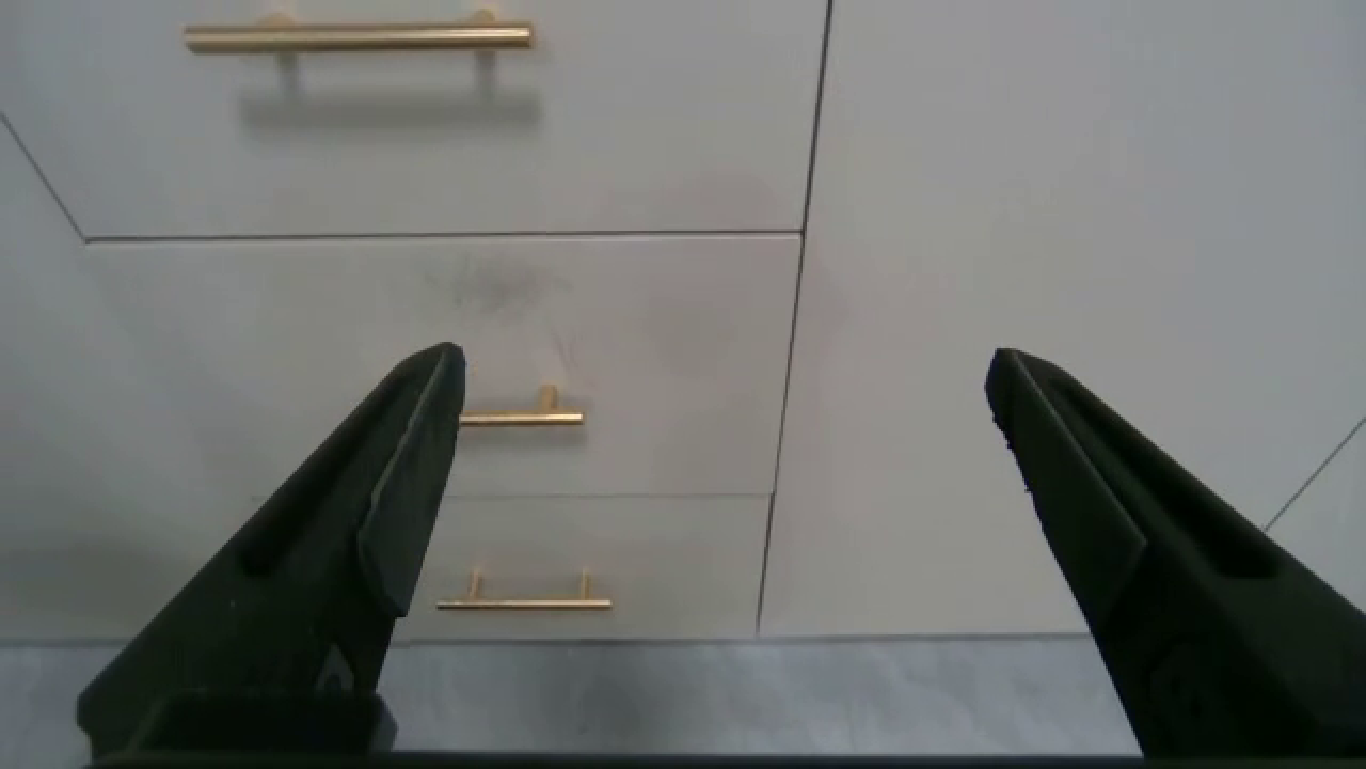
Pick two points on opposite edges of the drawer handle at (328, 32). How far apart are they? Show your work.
True size ≈ 14.2 cm
Opposite edges: (184, 34), (532, 30)
Size in pixels = √((532 − 184)² + (34 − 30)²) = 348 px
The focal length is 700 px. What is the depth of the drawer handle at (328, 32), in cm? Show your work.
Distance = focal length × true size ÷ size in pixels = 700 × 14.2 ÷ 348 = 28.6 cm
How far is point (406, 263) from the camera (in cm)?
38.8
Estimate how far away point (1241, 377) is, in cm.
47.2
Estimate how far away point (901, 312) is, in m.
0.43
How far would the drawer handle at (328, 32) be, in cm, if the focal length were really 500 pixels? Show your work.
Distance = focal length × true size ÷ size in pixels = 500 × 14.2 ÷ 348 = 20.4 cm
